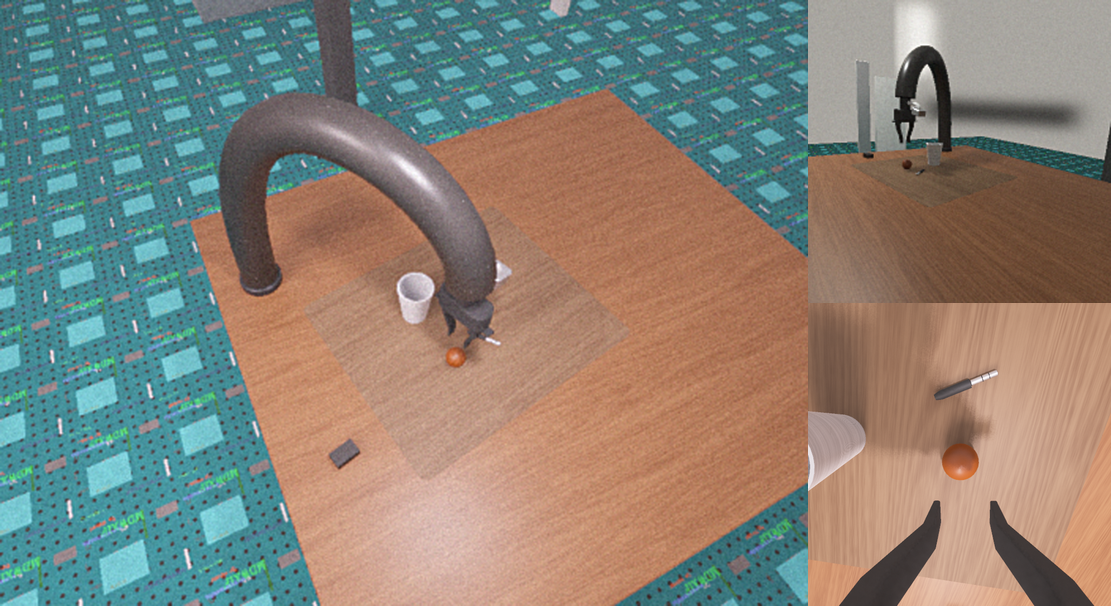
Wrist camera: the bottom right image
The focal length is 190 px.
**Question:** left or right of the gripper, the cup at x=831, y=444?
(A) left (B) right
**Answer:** A

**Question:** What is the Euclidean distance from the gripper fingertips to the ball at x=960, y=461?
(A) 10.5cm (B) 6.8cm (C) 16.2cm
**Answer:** B

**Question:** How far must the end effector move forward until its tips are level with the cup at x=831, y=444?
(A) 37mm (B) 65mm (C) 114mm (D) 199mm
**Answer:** A

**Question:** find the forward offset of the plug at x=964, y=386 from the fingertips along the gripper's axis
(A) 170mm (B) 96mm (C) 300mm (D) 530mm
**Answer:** B

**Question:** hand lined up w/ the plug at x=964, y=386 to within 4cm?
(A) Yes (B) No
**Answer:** B

